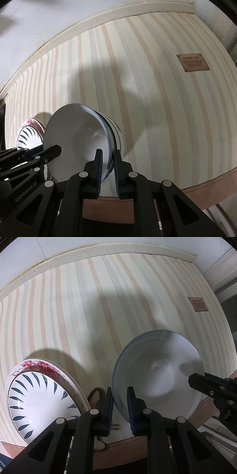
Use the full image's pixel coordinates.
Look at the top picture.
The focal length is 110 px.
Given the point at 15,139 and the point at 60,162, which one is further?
the point at 15,139

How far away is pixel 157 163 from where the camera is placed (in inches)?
7.77

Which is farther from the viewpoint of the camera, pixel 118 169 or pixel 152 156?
pixel 152 156

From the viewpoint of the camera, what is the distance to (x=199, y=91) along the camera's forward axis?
189mm

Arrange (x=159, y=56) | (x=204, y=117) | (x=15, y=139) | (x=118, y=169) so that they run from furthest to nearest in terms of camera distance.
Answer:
(x=15, y=139)
(x=159, y=56)
(x=204, y=117)
(x=118, y=169)

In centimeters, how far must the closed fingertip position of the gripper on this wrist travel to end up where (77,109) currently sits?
7.0

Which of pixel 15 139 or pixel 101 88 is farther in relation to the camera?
pixel 15 139

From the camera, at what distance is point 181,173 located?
0.182 m

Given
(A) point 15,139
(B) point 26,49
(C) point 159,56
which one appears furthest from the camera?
(A) point 15,139

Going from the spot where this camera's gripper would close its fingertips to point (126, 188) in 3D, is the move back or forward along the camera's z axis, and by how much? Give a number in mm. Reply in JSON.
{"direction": "back", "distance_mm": 62}

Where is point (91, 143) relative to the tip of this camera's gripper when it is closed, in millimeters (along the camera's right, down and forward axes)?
(-29, -4, 41)

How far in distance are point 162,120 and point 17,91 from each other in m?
0.579

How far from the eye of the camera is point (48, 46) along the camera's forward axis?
0.294m

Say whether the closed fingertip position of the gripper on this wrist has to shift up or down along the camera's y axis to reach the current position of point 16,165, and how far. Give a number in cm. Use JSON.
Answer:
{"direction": "down", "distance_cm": 2.3}

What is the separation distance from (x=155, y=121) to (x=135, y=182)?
0.516ft

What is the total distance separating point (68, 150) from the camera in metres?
0.164

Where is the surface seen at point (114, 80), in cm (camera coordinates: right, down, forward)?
(-0.7, -8.2, 23.7)

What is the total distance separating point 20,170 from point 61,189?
6.8 centimetres

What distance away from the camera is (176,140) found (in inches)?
7.61

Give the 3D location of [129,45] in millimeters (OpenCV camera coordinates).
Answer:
(32, -180, 238)

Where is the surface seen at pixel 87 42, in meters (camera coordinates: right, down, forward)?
(-0.085, -0.228, 0.274)

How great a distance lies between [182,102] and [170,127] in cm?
5.5

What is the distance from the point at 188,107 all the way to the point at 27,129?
0.401 meters

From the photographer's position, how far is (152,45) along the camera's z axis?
0.224m

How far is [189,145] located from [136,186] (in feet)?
0.574

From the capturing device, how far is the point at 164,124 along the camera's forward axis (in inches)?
7.98

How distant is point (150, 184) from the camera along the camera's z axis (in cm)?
6.4
